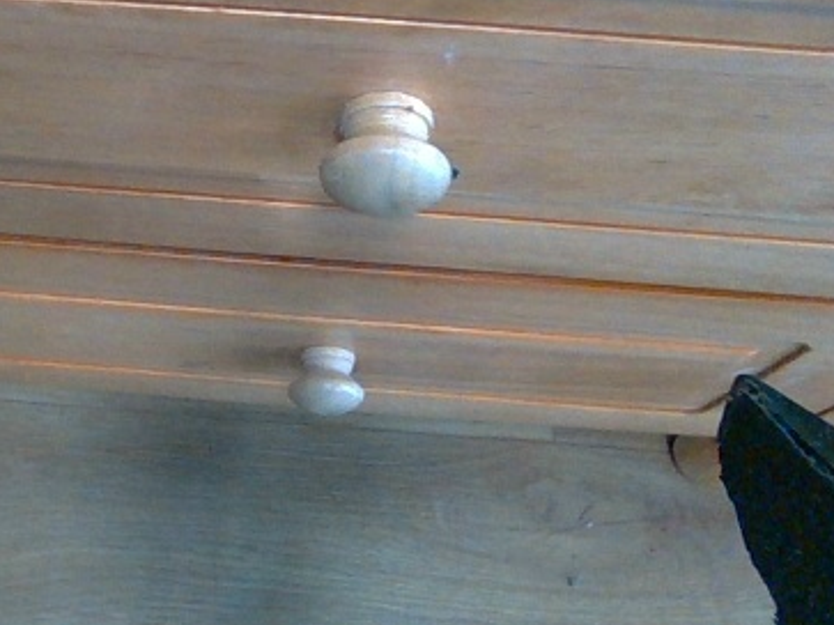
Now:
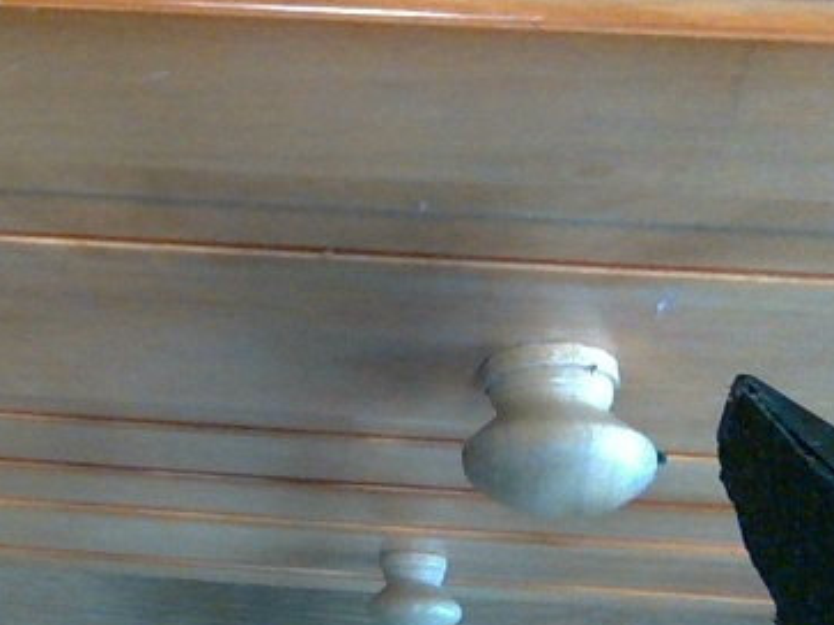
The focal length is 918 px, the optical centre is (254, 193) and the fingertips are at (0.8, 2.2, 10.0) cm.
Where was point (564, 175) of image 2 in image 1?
out of view
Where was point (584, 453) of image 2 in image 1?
[393, 154]
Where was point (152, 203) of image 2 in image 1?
out of view
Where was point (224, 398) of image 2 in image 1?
[163, 156]
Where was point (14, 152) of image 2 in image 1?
out of view
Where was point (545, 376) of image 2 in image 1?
[377, 113]
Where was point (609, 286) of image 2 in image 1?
[409, 36]
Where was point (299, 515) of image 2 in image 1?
[235, 299]
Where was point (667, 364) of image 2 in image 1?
[467, 113]
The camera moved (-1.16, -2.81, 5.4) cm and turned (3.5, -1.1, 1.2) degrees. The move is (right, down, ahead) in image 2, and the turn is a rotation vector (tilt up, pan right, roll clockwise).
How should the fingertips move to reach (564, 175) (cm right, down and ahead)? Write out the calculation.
Match in image 1: out of view, so can't triangulate
Depth ≈ 8.5 cm
Right of the camera = (x − centre x) × depth / focal length = (564 − 254) × 8.5 / 918 = 2.9 cm
Down from the camera = (y − centre y) × depth / focal length = (175 − 193) × 8.5 / 918 = -0.2 cm
Offset = (right, down, depth) − fingertips = (2.9, -0.2, 8.5) − (0.8, 2.2, 10.0) = (2.1, -2.4, -1.5) cm
If I closed now, would that point be between the fingertips? no
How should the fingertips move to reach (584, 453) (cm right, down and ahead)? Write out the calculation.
Match in image 1: (393, 154)
Lens distortion: small
Corrected for the turn = (393, 154) rotated by (-3.5, 1.1, -1.2) degrees = (411, 207)
Disparity in y = 207 − 453 = -246 px
Pixels from centre = 207 − 193 = 14 px
Depth = (focal length × move down − pixels from centre × move ahead) / disparity = (918 × (-2.81) − 14 × 5.4) / (-246) = (-2579.58 − 75.6) / (-246) = -2655.18 / (-246) = 10.8 cm
Right of the camera = (x − centre x) × depth / focal length = (584 − 254) × 10.8 / 918 = 3.9 cm
Down from the camera = (y − centre y) × depth / focal length = (453 − 193) × 10.8 / 918 = 3.1 cm
Offset = (right, down, depth) − fingertips = (3.9, 3.1, 10.8) − (0.8, 2.2, 10.0) = (3.1, 0.9, 0.8) cm
If I closed now, would that point be between the fingertips? maybe
